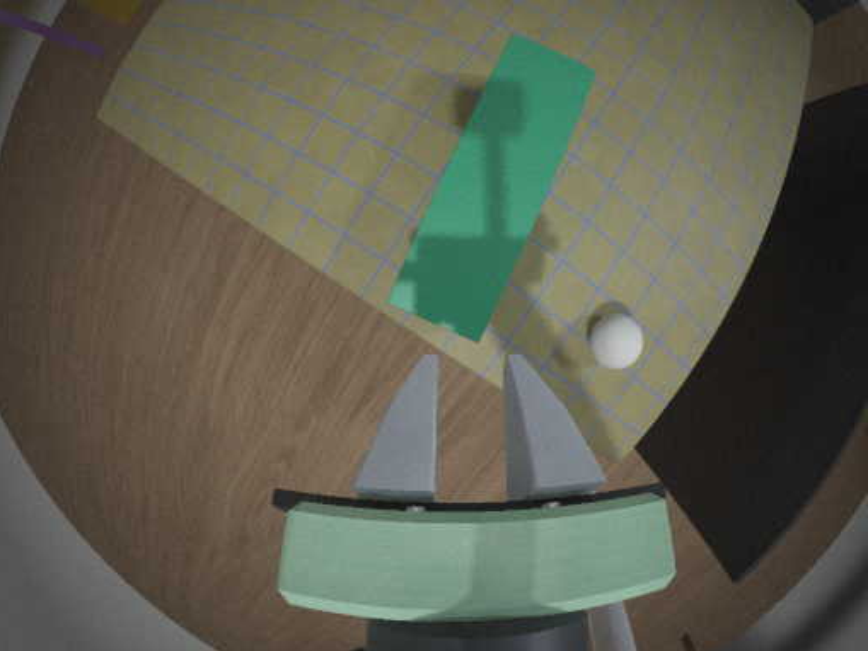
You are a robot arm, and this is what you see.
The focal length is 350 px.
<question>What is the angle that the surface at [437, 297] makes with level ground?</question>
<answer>0 deg.</answer>
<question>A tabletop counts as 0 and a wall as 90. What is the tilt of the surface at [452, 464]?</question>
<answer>0 deg.</answer>
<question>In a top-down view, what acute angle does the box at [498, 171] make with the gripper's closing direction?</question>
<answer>66 deg.</answer>
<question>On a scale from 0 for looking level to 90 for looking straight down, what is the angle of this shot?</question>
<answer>78 deg.</answer>
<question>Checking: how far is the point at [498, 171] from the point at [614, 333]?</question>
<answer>180 millimetres.</answer>
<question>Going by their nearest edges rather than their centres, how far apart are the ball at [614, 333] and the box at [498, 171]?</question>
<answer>110 millimetres.</answer>
